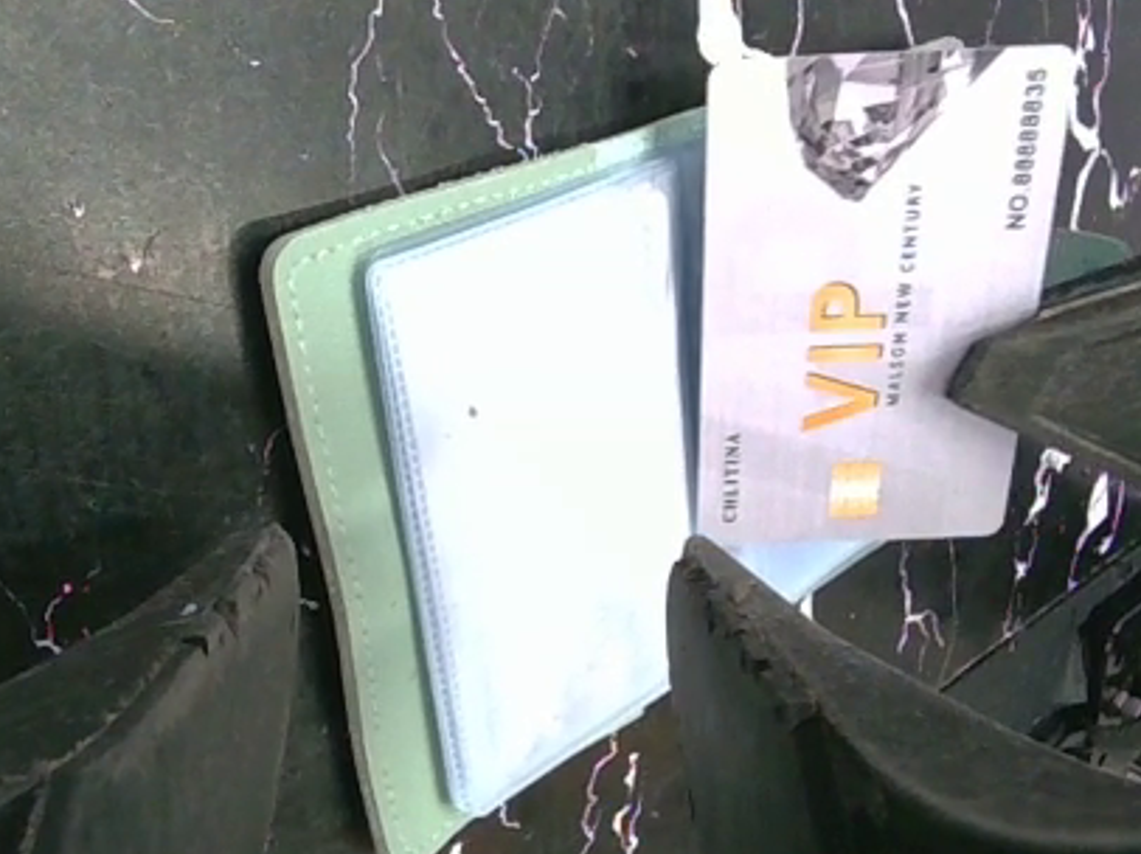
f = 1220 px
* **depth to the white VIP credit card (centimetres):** 19
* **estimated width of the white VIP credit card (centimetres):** 5
